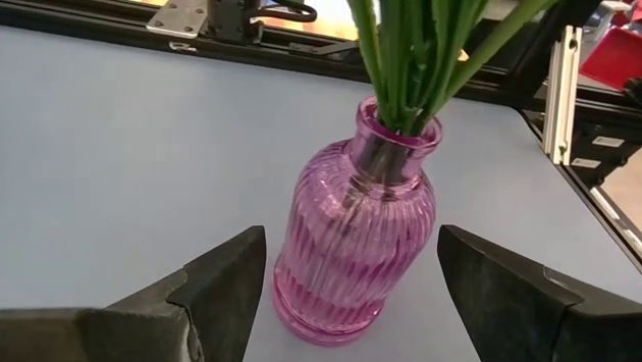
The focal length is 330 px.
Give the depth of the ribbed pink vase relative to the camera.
The ribbed pink vase sits about 12.1 centimeters away.
